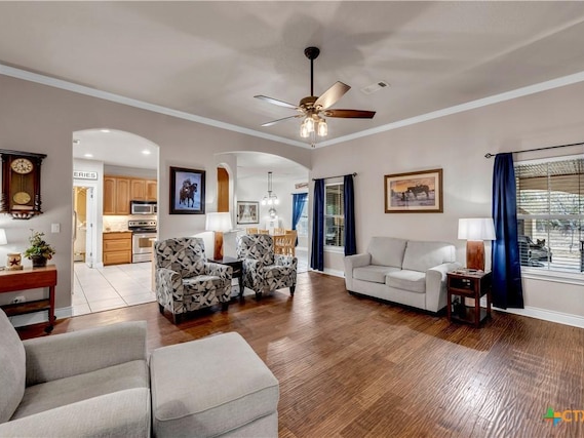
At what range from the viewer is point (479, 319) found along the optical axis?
328 centimetres

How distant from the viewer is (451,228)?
4.26 metres

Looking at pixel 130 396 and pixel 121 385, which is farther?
pixel 121 385

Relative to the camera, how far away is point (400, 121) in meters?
4.85

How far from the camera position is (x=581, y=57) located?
2.85 metres

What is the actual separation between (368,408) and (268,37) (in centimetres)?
326

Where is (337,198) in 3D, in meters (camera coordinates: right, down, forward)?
(1.04, -0.46, 6.22)

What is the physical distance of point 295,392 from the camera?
2.14 meters

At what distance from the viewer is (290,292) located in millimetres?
4704

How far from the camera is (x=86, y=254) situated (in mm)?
7680

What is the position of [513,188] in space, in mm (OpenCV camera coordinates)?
(2965, -411, 3566)

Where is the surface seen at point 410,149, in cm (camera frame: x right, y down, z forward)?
(209, -123, 479)

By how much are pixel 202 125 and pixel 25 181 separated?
2.49 m

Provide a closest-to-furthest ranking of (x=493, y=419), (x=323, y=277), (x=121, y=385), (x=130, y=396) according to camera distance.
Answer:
1. (x=130, y=396)
2. (x=121, y=385)
3. (x=493, y=419)
4. (x=323, y=277)

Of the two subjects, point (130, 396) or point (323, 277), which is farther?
point (323, 277)

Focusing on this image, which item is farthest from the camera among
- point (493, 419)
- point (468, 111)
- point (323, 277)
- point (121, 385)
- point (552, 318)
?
point (323, 277)

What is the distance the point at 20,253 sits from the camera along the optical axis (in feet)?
11.1

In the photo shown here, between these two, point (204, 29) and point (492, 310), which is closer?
point (204, 29)

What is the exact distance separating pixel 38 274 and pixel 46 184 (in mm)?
1149

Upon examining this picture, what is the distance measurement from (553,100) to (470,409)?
379 centimetres

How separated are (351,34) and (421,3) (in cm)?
62

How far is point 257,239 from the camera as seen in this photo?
4920 mm

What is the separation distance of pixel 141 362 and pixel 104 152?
6285 mm
